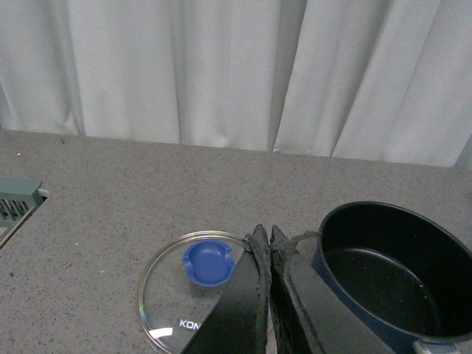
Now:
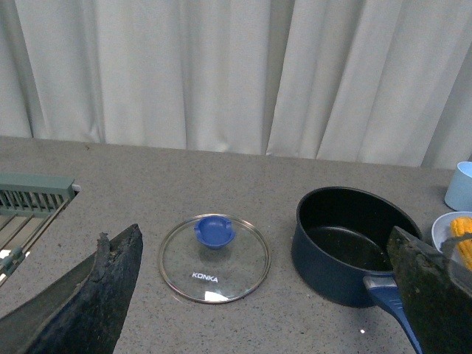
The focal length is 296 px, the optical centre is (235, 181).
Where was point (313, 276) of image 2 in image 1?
hidden
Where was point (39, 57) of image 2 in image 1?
out of view
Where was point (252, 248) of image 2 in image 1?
hidden
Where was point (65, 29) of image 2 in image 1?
out of view
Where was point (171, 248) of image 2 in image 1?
[155, 279]
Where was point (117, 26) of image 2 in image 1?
out of view
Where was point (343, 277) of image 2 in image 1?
[385, 339]
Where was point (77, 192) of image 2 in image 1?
[44, 198]
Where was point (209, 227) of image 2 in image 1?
[203, 257]
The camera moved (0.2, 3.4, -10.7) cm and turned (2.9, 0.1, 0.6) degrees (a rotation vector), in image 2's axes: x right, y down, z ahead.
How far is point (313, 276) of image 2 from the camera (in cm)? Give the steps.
Same point in image 1: hidden, so can't triangulate
Estimated depth ≈ 39.4 cm
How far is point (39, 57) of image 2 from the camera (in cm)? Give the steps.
Same point in image 1: out of view, so can't triangulate
Estimated depth ≈ 61.5 cm
